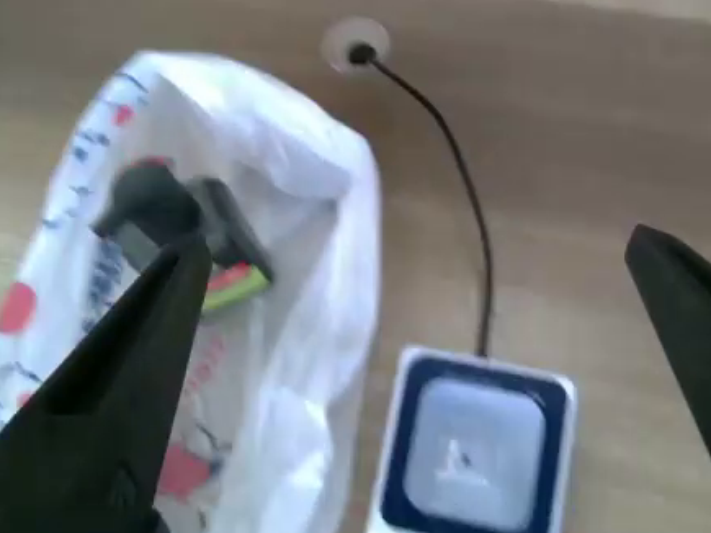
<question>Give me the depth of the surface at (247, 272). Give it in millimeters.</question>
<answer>336 mm</answer>
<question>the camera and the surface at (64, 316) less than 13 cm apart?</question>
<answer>No</answer>
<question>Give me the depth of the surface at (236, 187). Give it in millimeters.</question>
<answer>364 mm</answer>
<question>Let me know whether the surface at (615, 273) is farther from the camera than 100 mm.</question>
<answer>Yes</answer>
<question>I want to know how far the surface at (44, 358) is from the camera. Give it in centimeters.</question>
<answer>27.7 cm</answer>
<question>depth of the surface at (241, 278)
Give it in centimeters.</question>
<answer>33.7 cm</answer>
